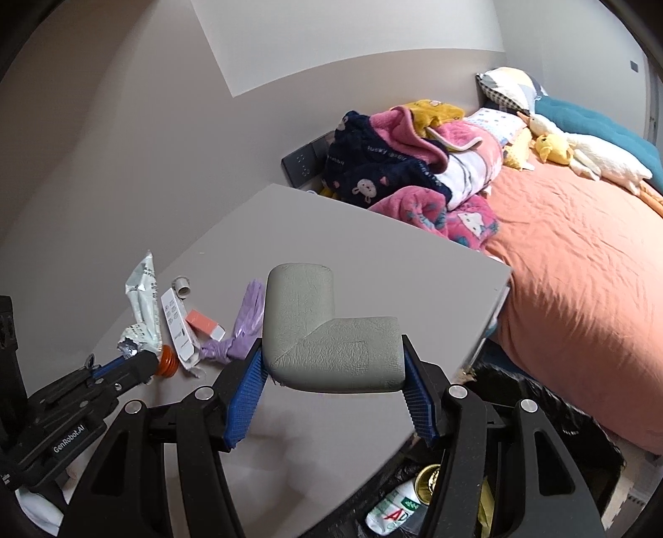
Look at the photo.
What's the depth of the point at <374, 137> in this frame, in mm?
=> approximately 466 millimetres
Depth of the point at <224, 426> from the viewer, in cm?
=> approximately 6.3 centimetres
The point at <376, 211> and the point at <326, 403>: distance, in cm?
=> approximately 34.5 centimetres
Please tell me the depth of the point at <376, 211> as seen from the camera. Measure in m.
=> approximately 0.453 metres
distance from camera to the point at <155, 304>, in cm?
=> approximately 18.6 centimetres
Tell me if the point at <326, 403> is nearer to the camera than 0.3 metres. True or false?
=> true
